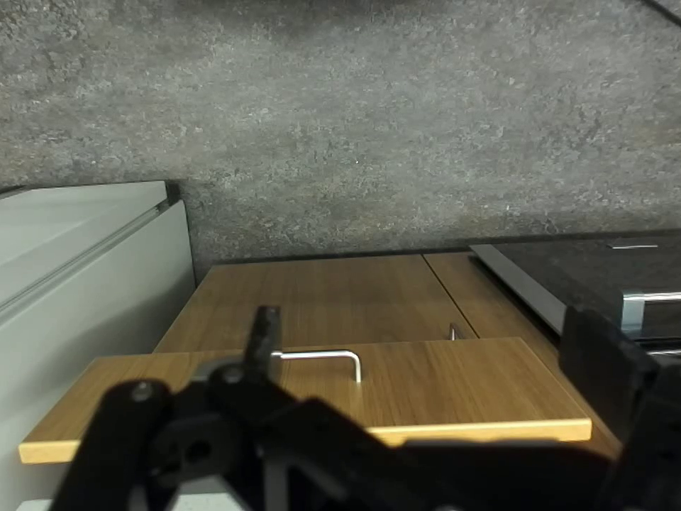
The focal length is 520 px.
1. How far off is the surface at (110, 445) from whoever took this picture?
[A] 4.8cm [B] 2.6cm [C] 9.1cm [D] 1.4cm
[C] 9.1cm
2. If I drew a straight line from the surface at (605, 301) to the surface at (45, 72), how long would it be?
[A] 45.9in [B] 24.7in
[A] 45.9in
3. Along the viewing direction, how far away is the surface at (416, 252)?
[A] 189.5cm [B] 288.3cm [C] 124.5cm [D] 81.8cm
[C] 124.5cm
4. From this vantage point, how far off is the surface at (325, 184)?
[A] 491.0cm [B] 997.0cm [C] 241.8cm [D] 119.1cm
[D] 119.1cm
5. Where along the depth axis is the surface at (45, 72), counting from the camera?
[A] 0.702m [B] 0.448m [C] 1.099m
[C] 1.099m
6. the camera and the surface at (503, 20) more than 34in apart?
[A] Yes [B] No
[A] Yes
